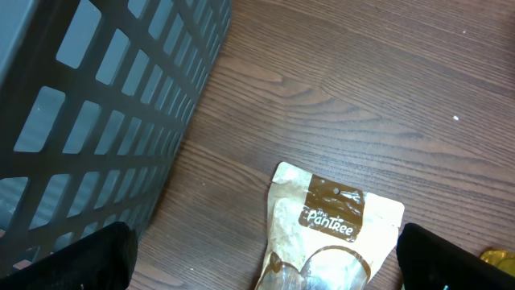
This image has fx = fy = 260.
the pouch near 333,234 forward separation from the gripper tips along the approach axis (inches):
6.1
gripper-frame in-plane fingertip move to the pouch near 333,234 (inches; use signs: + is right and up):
(3.4, -6.0)
